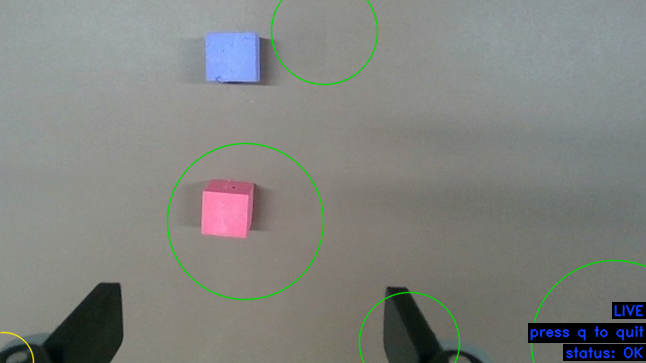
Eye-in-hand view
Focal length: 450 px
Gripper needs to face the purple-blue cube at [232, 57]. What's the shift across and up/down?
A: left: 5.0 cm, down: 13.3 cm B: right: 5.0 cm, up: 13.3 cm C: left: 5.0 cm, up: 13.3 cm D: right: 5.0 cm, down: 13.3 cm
C
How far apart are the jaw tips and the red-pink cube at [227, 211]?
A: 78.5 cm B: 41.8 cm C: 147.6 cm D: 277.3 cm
B
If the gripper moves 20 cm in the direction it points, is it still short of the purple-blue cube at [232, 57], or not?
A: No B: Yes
B
